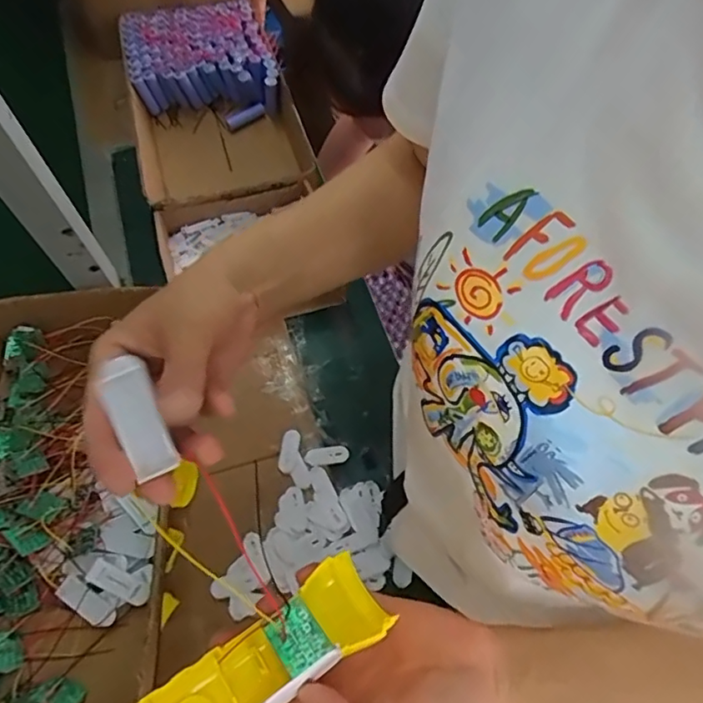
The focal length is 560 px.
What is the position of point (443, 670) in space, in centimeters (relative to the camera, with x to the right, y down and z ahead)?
(4.8, 16.7, 29.6)

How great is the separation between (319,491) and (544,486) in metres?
0.419

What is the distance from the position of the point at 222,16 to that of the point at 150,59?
5.46 inches

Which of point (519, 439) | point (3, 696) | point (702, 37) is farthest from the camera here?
point (3, 696)

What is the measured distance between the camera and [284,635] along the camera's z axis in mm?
302

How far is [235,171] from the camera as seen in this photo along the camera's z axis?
814 millimetres

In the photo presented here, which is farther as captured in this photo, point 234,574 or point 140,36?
point 140,36

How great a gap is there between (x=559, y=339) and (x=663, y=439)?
0.052 metres

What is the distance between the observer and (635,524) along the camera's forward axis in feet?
0.657

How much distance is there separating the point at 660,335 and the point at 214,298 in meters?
0.232

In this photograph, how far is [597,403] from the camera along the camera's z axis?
21.5 cm

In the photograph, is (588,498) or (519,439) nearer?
(588,498)

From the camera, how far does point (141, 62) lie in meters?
0.789

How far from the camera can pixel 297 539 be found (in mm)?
591

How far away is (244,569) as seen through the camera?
0.576 metres

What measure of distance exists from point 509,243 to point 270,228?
0.613ft

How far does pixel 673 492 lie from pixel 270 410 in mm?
515

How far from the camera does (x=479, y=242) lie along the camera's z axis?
0.239 meters

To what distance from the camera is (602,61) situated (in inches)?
7.56

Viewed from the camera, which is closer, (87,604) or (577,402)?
(577,402)

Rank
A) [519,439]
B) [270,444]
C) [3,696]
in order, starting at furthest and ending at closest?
[270,444]
[3,696]
[519,439]

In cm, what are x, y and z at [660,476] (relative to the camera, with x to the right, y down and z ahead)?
(10.9, 4.4, 19.6)

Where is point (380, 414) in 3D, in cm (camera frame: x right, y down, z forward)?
(3.5, 7.5, 67.1)
